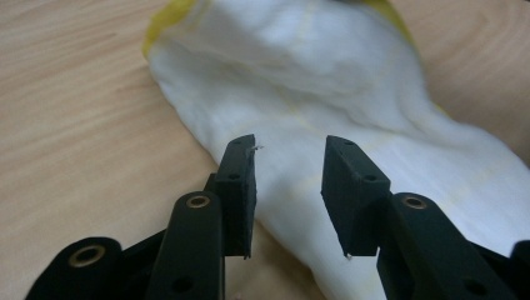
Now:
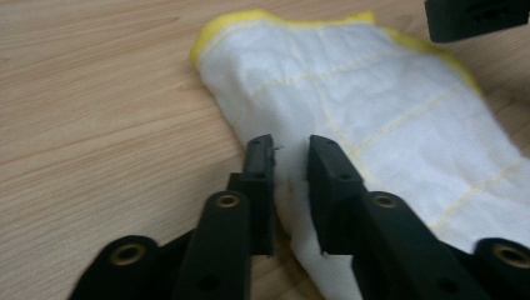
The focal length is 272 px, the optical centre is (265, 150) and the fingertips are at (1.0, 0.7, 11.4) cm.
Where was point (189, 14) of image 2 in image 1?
[126, 29]
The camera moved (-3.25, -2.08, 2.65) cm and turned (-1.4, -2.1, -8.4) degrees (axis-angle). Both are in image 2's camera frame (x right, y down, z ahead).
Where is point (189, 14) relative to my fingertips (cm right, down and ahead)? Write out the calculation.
Match in image 1: (126, 29)
Lens distortion: small
With the camera's turn undone = (126, 29) rotated by (1.4, 2.1, 8.4) degrees = (156, 5)
Disparity in x = 156 - 189 = -33 px
Pixels from centre = 156 - 265 = -109 px
Depth = (focal length × move right - pixels from centre × move ahead) / disparity = (272 × (-3.25) - (-109) × 2.65) / (-33) = (-884 - (-288.85)) / (-33) = -595.15 / (-33) = 18.0 cm
Right of the camera = (x - centre x) × depth / focal length = (189 - 265) × 18.0 / 272 = -5.0 cm
Down from the camera = (y - centre y) × depth / focal length = (14 - 150) × 18.0 / 272 = -9.0 cm
Offset = (right, down, depth) - fingertips = (-5.0, -9.0, 18.0) - (1.0, 0.7, 11.4) = (-6.0, -9.7, 6.6) cm
Between the fingers? no
